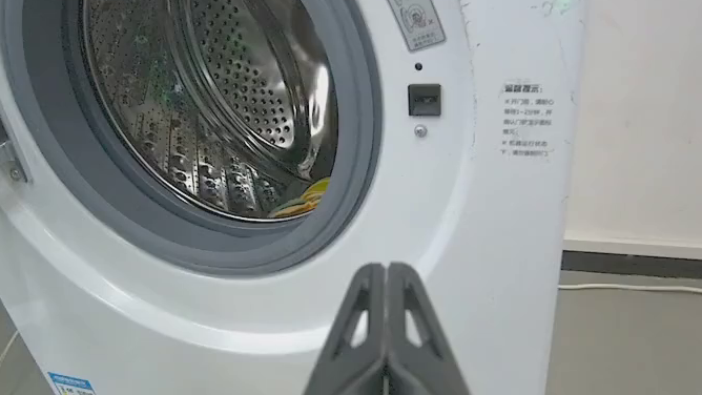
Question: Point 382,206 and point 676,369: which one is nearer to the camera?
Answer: Point 382,206

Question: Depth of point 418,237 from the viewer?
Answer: Roughly 402 mm

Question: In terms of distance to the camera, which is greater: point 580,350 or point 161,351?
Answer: Point 580,350

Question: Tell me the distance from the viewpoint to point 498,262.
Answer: Roughly 367 mm

